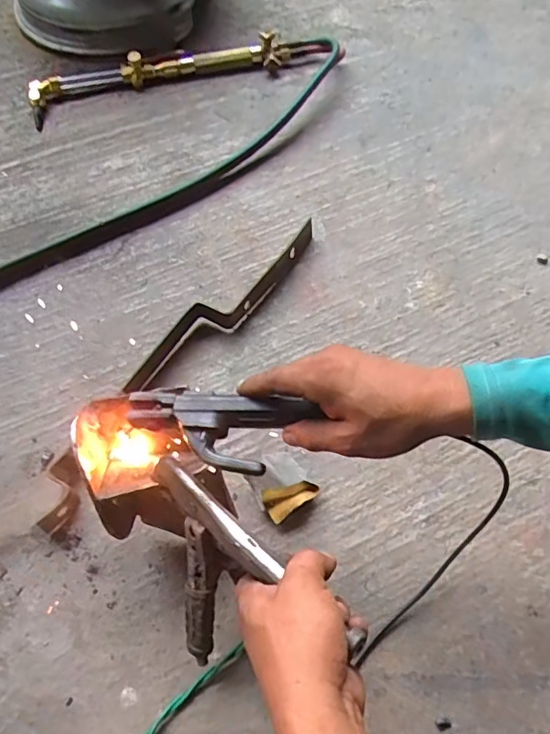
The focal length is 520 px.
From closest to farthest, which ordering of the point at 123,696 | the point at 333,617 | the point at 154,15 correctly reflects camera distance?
the point at 333,617, the point at 123,696, the point at 154,15

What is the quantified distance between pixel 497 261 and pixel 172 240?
1.494 feet

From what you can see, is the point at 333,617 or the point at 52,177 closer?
the point at 333,617

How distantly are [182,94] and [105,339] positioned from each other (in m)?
0.481

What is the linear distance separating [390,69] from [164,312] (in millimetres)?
581

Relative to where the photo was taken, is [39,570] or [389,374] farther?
[39,570]

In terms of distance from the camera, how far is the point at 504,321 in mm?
668

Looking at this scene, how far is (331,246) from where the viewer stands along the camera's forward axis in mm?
741

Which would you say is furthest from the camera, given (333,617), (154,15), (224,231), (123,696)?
(154,15)

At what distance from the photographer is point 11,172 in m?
0.829

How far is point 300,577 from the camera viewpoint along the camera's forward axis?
1.085 ft

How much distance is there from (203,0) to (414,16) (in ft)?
1.258

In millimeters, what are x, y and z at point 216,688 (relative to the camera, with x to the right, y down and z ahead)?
(-55, 299, 486)

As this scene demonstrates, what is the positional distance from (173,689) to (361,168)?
719 mm

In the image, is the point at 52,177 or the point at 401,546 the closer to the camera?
the point at 401,546

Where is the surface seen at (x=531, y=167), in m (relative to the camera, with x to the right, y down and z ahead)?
(0.396, -0.307, 0.803)

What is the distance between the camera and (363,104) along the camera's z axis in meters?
0.867

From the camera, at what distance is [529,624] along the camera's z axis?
50.6 cm

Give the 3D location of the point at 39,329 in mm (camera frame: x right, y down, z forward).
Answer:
(-311, -50, 687)

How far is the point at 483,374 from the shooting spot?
0.362 m

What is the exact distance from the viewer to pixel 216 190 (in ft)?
2.609

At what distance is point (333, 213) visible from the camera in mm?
769

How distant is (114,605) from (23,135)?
76.1 centimetres
